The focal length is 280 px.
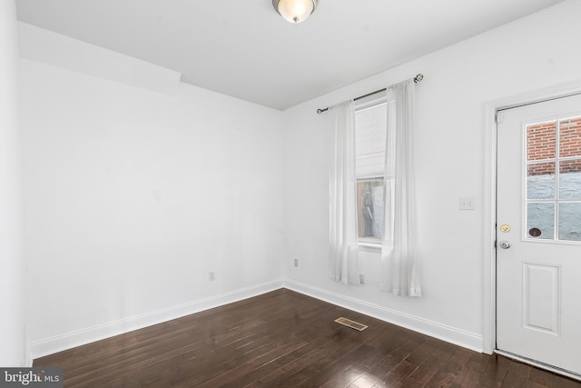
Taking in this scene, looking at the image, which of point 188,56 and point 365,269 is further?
point 365,269

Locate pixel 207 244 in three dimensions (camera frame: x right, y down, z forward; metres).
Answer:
(-1.10, 0.67, 3.74)

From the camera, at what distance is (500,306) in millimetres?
2537

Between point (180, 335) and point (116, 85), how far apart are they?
2.73 m

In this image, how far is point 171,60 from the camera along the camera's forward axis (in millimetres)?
3012

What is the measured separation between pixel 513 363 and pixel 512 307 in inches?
17.7

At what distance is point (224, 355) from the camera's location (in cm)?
258

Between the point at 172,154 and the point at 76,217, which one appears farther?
the point at 172,154

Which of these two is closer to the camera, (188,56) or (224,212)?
(188,56)

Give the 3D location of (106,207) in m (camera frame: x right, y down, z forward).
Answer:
(-1.92, 0.14, 2.96)

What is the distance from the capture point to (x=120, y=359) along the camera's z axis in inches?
99.6

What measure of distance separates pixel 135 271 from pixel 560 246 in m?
3.99

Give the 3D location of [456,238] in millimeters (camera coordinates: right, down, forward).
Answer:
(1606, 431, 2744)

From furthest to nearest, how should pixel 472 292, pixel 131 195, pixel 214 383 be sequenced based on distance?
pixel 131 195 > pixel 472 292 > pixel 214 383

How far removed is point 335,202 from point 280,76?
67.2 inches

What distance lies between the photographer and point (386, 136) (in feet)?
10.5

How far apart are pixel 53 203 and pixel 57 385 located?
159cm

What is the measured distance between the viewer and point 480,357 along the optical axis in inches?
97.7

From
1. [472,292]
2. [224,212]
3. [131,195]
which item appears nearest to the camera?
[472,292]

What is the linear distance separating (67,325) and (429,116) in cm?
413

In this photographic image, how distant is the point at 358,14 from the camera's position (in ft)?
7.66

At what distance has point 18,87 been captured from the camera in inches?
85.7

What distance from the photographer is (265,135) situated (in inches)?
175
